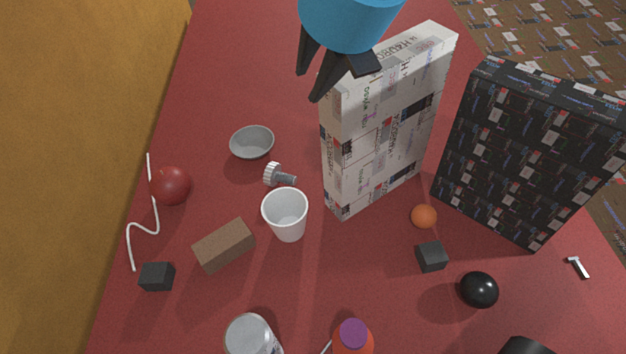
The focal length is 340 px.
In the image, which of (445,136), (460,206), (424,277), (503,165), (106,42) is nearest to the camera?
(503,165)

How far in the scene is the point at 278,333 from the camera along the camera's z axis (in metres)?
0.510

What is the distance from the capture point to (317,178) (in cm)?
68.4

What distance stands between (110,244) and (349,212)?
64.8 centimetres

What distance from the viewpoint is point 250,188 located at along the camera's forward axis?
2.231ft

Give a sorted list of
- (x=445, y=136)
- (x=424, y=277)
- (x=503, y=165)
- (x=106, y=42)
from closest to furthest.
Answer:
(x=503, y=165)
(x=424, y=277)
(x=445, y=136)
(x=106, y=42)

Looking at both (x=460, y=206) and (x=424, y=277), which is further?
(x=460, y=206)

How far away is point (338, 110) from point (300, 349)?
34.2cm

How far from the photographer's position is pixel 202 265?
1.777ft

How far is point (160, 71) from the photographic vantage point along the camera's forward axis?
126.6 cm

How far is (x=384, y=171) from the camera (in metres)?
0.584

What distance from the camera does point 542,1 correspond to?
2272 millimetres

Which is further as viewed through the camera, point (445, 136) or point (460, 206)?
point (445, 136)

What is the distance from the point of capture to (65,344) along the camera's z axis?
0.697 meters

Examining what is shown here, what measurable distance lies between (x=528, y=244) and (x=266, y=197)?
42.8 centimetres

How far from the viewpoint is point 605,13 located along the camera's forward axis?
6.994 ft

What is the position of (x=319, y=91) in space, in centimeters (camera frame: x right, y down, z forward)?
(0.6, -7.2, 29.0)

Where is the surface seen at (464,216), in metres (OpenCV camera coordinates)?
(0.268, 0.071, 0.610)

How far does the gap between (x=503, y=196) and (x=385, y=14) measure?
1.405 ft

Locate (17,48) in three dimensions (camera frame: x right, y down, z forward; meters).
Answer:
(-0.558, -0.243, 0.642)

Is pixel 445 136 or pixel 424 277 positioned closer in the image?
pixel 424 277

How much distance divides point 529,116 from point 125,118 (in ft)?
3.285

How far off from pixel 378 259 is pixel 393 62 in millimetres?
316
